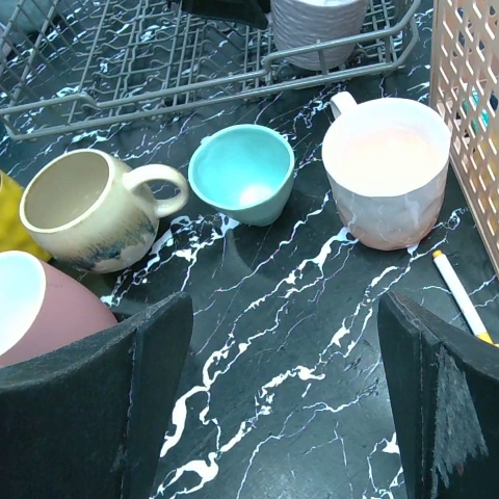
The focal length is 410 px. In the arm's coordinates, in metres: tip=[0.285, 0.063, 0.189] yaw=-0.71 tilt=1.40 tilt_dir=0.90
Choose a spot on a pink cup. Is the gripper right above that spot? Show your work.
Pink cup: at (17, 306)
Spot straight below the gripper: (344, 392)
Error right in the image ≈ -0.241 m
Error up in the image ≈ 0.064 m
Image right, in the arm's axes = (cos(yaw), sin(yaw)) = (cos(-0.71), sin(-0.71)) = (0.758, -0.652)
Image up, in the arm's axes = (-sin(yaw), cos(yaw)) = (0.652, 0.758)
Move = error right · image right + error up · image up = -0.241 · (0.758, -0.652) + 0.064 · (0.652, 0.758) = (-0.141, 0.206) m
New position = tip + move = (0.285, 0.063) + (-0.141, 0.206) = (0.144, 0.269) m
Distance to move = √((-0.141)² + 0.206²) = 0.250 m
Lined up (within 0.02 m)? 0.250 ≥ 0.02, so no
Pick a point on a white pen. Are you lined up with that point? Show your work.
White pen: at (463, 296)
Spot straight below the gripper: (344, 392)
Error right in the image ≈ 0.094 m
Error up in the image ≈ 0.061 m
Image right, in the arm's axes = (cos(yaw), sin(yaw)) = (cos(-0.71), sin(-0.71)) = (0.758, -0.652)
Image up, in the arm's axes = (-sin(yaw), cos(yaw)) = (0.652, 0.758)
Move = error right · image right + error up · image up = 0.094 · (0.758, -0.652) + 0.061 · (0.652, 0.758) = (0.111, -0.015) m
New position = tip + move = (0.285, 0.063) + (0.111, -0.015) = (0.396, 0.048) m
Distance to move = √(0.111² + (-0.015)²) = 0.112 m
Lined up (within 0.02 m)? 0.112 ≥ 0.02, so no
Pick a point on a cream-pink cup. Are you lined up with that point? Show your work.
Cream-pink cup: at (385, 173)
Spot straight below the gripper: (344, 392)
Error right in the image ≈ 0.047 m
Error up in the image ≈ 0.131 m
Image right, in the arm's axes = (cos(yaw), sin(yaw)) = (cos(-0.71), sin(-0.71)) = (0.758, -0.652)
Image up, in the arm's axes = (-sin(yaw), cos(yaw)) = (0.652, 0.758)
Move = error right · image right + error up · image up = 0.047 · (0.758, -0.652) + 0.131 · (0.652, 0.758) = (0.121, 0.069) m
New position = tip + move = (0.285, 0.063) + (0.121, 0.069) = (0.406, 0.132) m
Distance to move = √(0.121² + 0.069²) = 0.139 m
Lined up (within 0.02 m)? 0.139 ≥ 0.02, so no
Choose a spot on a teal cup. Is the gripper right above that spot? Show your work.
Teal cup: at (242, 173)
Spot straight below the gripper: (344, 392)
Error right in the image ≈ -0.081 m
Error up in the image ≈ 0.198 m
Image right, in the arm's axes = (cos(yaw), sin(yaw)) = (cos(-0.71), sin(-0.71)) = (0.758, -0.652)
Image up, in the arm's axes = (-sin(yaw), cos(yaw)) = (0.652, 0.758)
Move = error right · image right + error up · image up = -0.081 · (0.758, -0.652) + 0.198 · (0.652, 0.758) = (0.068, 0.203) m
New position = tip + move = (0.285, 0.063) + (0.068, 0.203) = (0.353, 0.266) m
Distance to move = √(0.068² + 0.203²) = 0.214 m
Lined up (within 0.02 m)? 0.214 ≥ 0.02, so no
